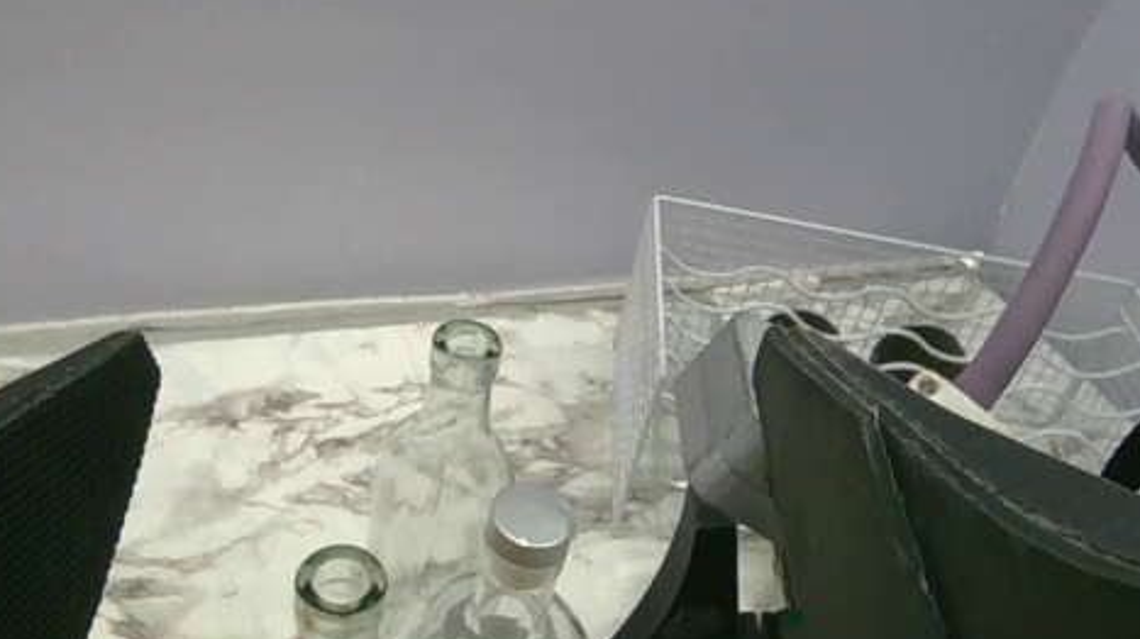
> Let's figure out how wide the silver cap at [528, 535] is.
About 3.2 cm.
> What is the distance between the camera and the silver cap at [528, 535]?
About 39.6 cm.
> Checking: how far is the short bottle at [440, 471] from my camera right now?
About 46.3 cm.
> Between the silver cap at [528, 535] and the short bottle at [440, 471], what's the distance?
About 7.7 cm.
